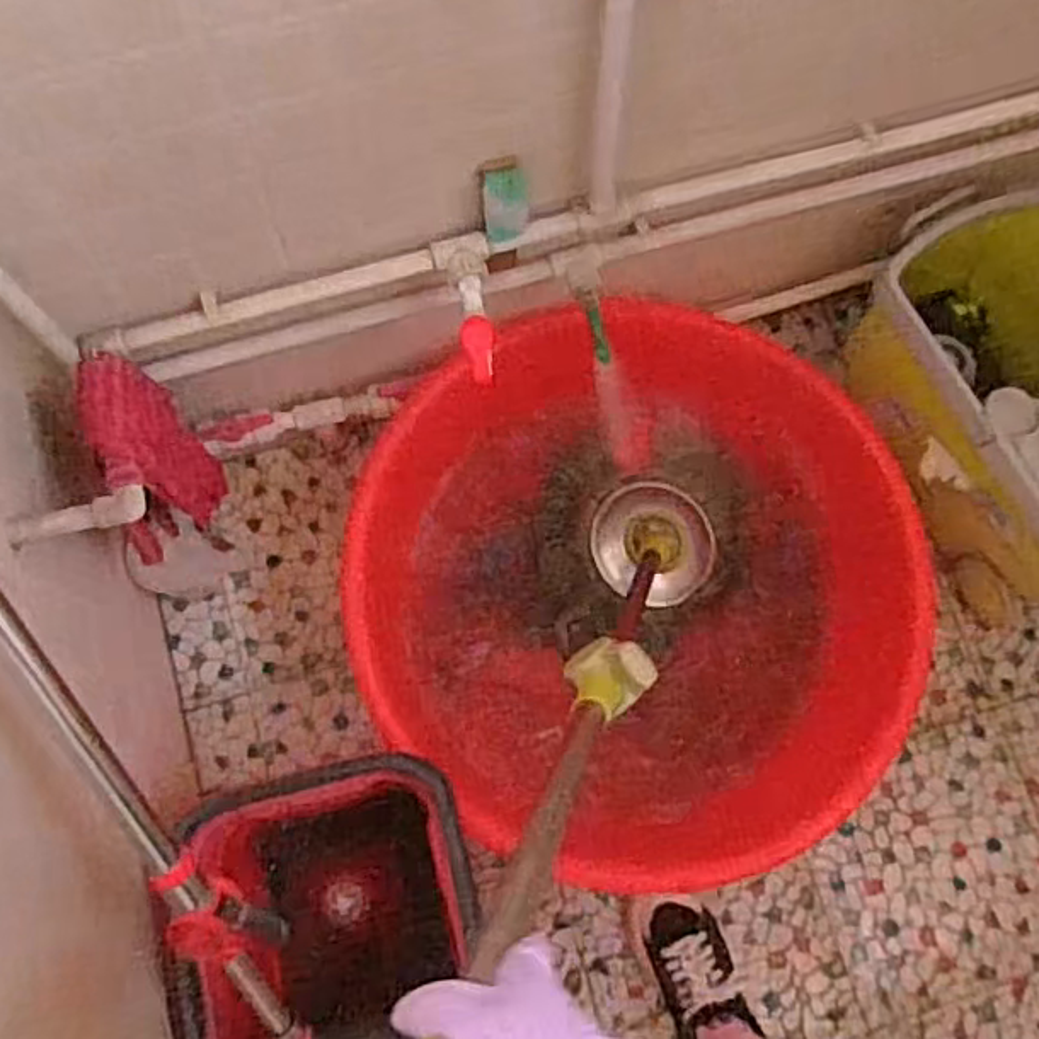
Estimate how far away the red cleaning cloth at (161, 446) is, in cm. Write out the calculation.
Endpoints: (77, 368), (161, 559)
Actual size: about 20.2 cm
Apparent size = sqrt((161 - 77)^2 + (559 - 368)^2) = 209 px
Focal length: about 970 px
Depth = focal length * actual size / apparent size = 970 * 20.2 / 209 = 93.8 cm
